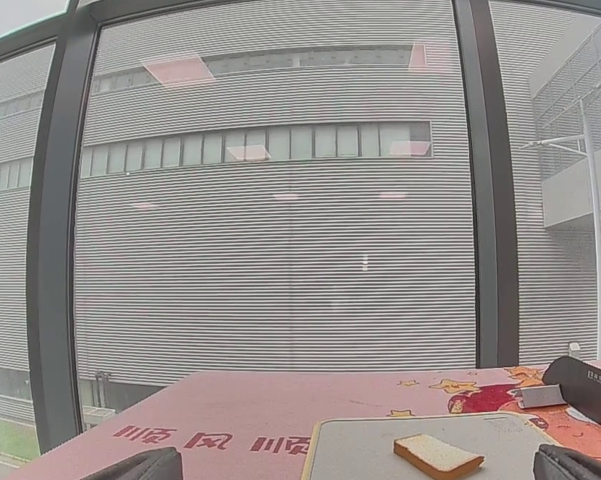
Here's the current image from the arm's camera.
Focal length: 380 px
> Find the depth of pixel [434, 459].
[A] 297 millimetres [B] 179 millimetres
A
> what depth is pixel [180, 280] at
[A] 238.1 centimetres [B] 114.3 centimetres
B
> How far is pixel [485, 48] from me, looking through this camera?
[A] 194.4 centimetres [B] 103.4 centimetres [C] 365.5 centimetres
B
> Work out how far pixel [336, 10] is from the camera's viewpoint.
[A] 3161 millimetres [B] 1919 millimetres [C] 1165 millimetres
C
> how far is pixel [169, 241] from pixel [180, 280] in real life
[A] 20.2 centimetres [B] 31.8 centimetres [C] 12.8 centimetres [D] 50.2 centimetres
C
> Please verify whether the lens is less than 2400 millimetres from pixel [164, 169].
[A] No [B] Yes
B
